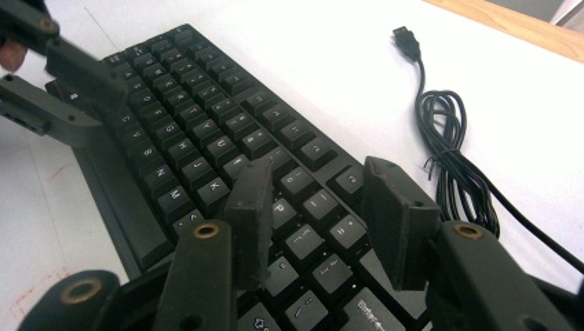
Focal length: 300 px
Pixel (324,253) has a depth from the camera of 5.4 inches.
The nearer to the camera, of pixel (554,66) and pixel (397,233), is pixel (397,233).
From the viewpoint of this photo, pixel (489,312) is 1.9 inches away.
By my estimate, pixel (234,48) is 10.8 inches from the camera.
Measured from the camera, the closer of pixel (295,312) and pixel (329,124) is pixel (295,312).
From pixel (329,124) to pixel (554,66) it is 8.1 inches.
